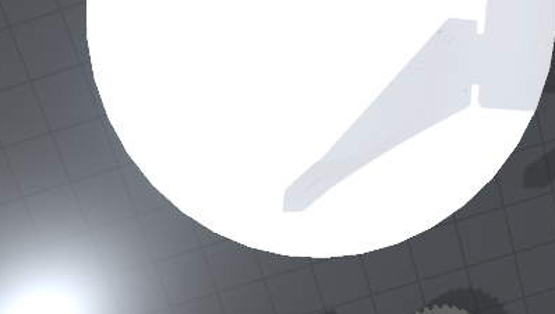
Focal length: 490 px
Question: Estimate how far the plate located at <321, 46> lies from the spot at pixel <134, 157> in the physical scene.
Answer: 8.6 centimeters

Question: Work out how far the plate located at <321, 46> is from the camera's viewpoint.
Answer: 20.0 centimeters

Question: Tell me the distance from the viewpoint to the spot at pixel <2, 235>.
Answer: 20.9 centimeters

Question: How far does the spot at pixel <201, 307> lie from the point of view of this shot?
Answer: 21.2 centimeters

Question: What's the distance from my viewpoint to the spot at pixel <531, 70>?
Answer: 19.1 centimeters

